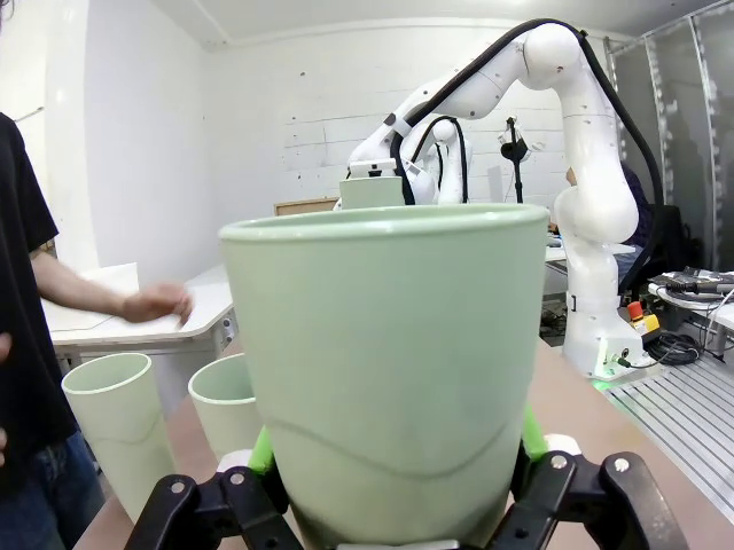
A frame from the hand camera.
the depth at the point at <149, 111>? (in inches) Somewhere near 85.9 inches.
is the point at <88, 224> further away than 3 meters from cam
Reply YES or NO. NO
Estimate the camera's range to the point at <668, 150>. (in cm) Maybe 303.1 centimeters.
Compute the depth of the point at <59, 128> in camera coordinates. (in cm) The depth is 147.1 centimeters.
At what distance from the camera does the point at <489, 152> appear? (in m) About 3.200 meters.
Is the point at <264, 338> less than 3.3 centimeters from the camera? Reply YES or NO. NO
